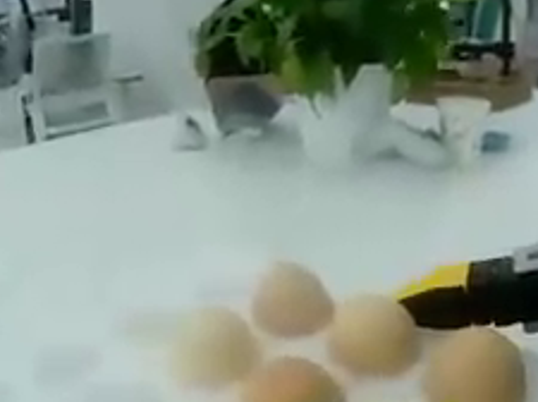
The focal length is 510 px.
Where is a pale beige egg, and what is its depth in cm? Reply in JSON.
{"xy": [371, 333], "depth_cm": 21.4}
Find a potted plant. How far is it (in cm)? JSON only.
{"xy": [350, 32], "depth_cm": 60.6}
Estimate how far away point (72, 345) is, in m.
0.23
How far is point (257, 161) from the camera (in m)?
0.69
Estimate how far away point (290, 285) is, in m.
0.25
